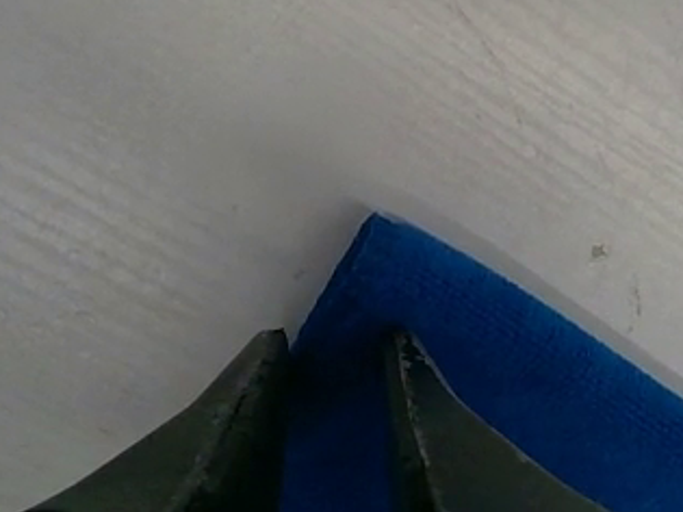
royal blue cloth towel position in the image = [545, 406]
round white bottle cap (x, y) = round white bottle cap not visible
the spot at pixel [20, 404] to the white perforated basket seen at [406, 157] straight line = not in frame
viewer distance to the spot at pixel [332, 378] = 159 mm
